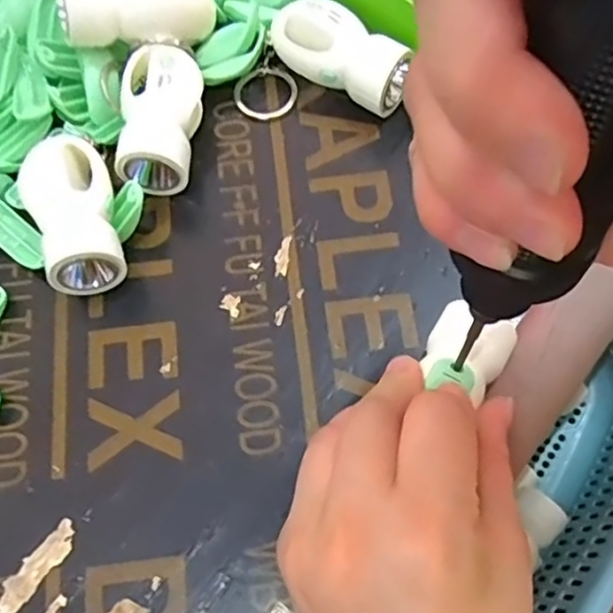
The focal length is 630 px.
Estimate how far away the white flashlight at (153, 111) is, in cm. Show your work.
Edge pixels: (166, 44), (154, 195)
Physical span ≈ 6.7 cm
Span in pixels = √((166 − 154)² + (195 − 44)²) = 151 px
Distance from the camera = focal length × physical span / span in pixels = 630 × 6.7 / 151 = 28.0 cm
